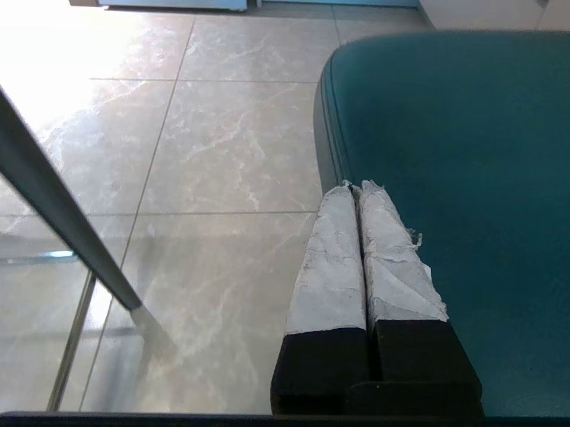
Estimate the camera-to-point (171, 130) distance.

That's 1.207 m.

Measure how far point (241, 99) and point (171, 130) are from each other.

Roughly 0.263 m.

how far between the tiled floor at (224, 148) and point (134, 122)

That's roughly 0.304 m.

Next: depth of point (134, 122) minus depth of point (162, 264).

Approximately 0.327 m.

